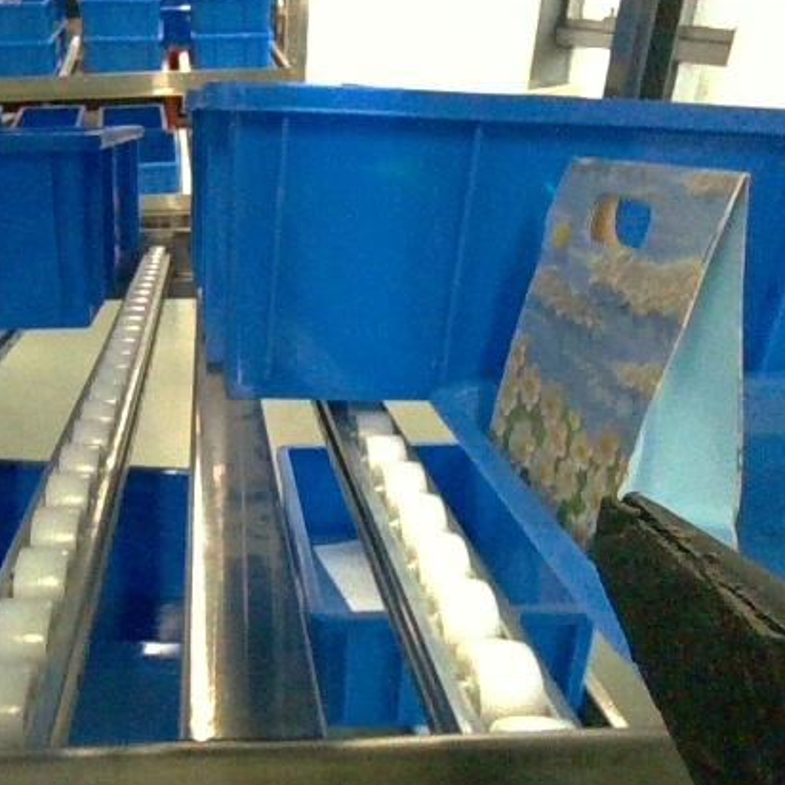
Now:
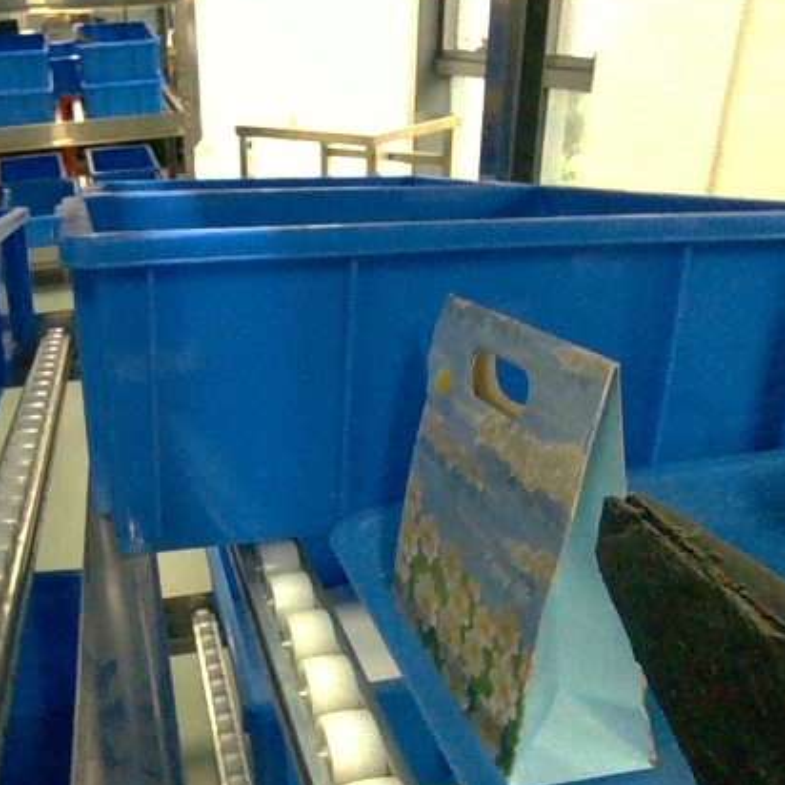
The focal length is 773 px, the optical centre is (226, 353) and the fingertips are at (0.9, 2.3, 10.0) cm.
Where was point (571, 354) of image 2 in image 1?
[700, 176]
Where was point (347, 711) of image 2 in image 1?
[439, 532]
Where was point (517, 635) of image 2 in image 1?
[615, 447]
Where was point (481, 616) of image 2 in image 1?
[578, 442]
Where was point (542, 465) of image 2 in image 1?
[657, 285]
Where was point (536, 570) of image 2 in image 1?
[641, 382]
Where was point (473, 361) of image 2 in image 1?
[594, 210]
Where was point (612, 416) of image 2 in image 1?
[736, 227]
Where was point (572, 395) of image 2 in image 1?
[696, 214]
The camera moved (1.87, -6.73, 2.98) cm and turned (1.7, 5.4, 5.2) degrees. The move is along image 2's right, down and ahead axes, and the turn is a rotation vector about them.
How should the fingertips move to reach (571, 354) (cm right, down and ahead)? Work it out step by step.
In image 1: (700, 176)
Lens distortion: small
Corrected for the turn = (700, 176) rotated by (-1.7, -5.4, -5.2) degrees = (587, 172)
Disparity in y = 172 - 354 = -182 px
Pixels from centre = 172 - 353 = -181 px
Depth = (focal length * move down - pixels from centre * move ahead) / disparity = (773 * (-6.73) - (-181) * 2.98) / (-182) = (-5202.29 - (-539.38)) / (-182) = -4662.91 / (-182) = 25.6 cm
Right of the camera = (x - centre x) * depth / focal length = (571 - 226) * 25.6 / 773 = 11.4 cm
Down from the camera = (y - centre y) * depth / focal length = (354 - 353) * 25.6 / 773 = 0.0 cm
From the fingertips = (right, down, depth) - fingertips = (11.4, 0.0, 25.6) - (0.9, 2.3, 10.0) = (10.5, -2.3, 15.6) cm
Between the fingers? no
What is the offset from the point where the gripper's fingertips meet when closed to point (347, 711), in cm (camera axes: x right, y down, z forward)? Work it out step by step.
In image 1: (439, 532)
Lens distortion: small
Corrected for the turn = (439, 532) rotated by (-1.7, -5.4, -5.2) degrees = (380, 536)
Disparity in y = 536 - 711 = -175 px
Pixels from centre = 536 - 353 = 183 px
Depth = (focal length * move down - pixels from centre * move ahead) / disparity = (773 * (-6.73) - 183 * 2.98) / (-175) = (-5202.29 - 545.34) / (-175) = -5747.63 / (-175) = 32.8 cm
Right of the camera ~ 5.2 cm
Down from the camera ~ 15.4 cm
From the fingertips = (right, down, depth) - fingertips = (5.2, 15.4, 32.8) - (0.9, 2.3, 10.0) = (4.3, 13.1, 22.8) cm
Between the fingers? no
